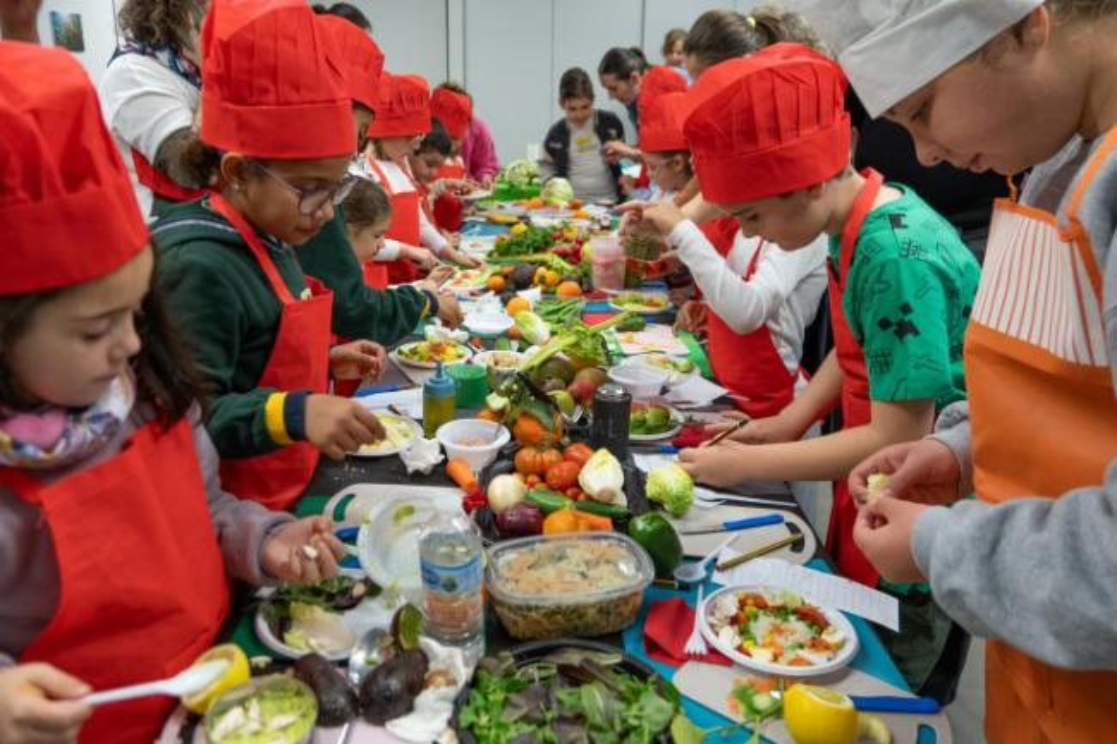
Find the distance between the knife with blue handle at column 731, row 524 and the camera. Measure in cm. 153.6 centimetres
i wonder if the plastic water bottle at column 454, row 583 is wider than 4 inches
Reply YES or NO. NO
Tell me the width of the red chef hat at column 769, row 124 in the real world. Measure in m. 0.253 metres
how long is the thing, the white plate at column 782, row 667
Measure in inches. 7.0 inches
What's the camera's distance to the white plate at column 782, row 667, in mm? 1227 millimetres
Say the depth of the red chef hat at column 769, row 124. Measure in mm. 1624 millimetres
